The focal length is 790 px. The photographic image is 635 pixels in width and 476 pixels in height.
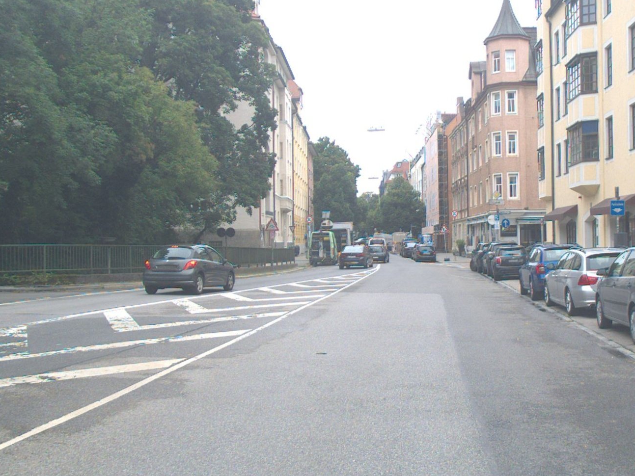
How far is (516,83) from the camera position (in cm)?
6482

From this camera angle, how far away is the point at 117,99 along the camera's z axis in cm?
3091

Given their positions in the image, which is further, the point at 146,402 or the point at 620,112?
the point at 620,112

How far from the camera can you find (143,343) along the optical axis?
12251 mm

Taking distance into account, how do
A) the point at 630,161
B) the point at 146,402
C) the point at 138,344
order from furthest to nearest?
the point at 630,161 > the point at 138,344 > the point at 146,402

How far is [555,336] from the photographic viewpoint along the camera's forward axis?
12.8 metres

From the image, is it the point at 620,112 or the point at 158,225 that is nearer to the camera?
the point at 620,112

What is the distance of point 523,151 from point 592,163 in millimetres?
27872

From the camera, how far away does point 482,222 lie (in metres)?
72.8

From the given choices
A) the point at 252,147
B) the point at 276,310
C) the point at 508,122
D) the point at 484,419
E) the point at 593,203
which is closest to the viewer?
the point at 484,419

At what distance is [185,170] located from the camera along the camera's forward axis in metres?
35.0

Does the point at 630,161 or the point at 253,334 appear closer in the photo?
the point at 253,334

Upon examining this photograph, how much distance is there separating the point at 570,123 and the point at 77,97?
2410 cm

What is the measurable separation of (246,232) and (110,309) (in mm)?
43466

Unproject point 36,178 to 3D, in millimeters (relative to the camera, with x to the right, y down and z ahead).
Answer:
(-11256, -2298, 32989)

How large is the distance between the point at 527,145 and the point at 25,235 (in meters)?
43.0

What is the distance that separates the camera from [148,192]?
42525mm

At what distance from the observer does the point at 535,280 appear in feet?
71.0

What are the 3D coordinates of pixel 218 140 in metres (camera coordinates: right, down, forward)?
(-5.60, -5.30, 45.92)

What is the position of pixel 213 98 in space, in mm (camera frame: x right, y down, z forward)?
(-5850, -7578, 45662)

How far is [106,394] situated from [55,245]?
29.8 m

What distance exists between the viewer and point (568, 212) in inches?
1650

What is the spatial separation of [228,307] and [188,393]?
11.1 m
